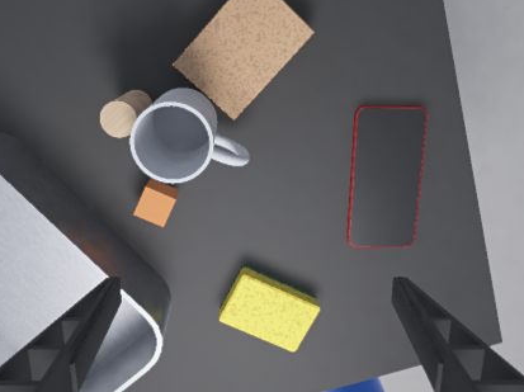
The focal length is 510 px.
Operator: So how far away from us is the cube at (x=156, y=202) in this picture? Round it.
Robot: In this image, the depth of the cube at (x=156, y=202) is roughly 53cm.
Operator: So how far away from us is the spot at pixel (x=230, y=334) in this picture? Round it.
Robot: In this image, the depth of the spot at pixel (x=230, y=334) is roughly 62cm.
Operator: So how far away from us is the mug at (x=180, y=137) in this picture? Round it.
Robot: In this image, the depth of the mug at (x=180, y=137) is roughly 54cm.
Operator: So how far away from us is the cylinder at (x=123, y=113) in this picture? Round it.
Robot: In this image, the depth of the cylinder at (x=123, y=113) is roughly 44cm.
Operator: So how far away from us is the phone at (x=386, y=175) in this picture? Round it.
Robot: In this image, the depth of the phone at (x=386, y=175) is roughly 56cm.
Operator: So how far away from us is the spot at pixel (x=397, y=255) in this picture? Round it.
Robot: In this image, the depth of the spot at pixel (x=397, y=255) is roughly 60cm.
